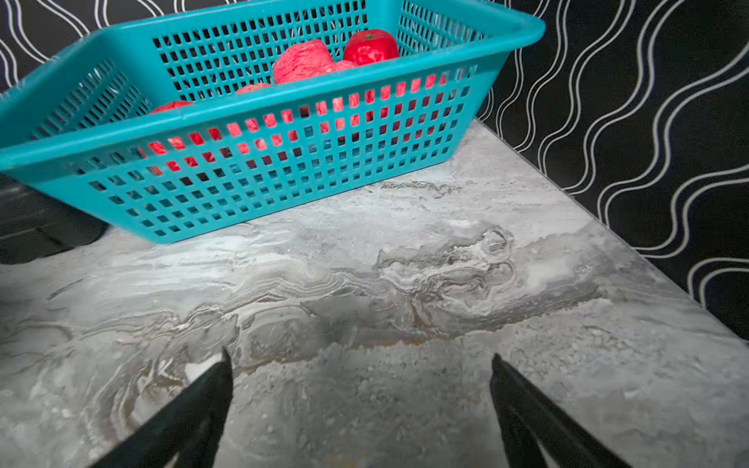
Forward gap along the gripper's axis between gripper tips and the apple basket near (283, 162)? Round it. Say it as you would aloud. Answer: thirteen centimetres
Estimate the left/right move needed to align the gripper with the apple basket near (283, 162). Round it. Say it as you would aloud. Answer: left six centimetres
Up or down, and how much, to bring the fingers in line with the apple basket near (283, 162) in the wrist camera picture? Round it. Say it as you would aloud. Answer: up four centimetres
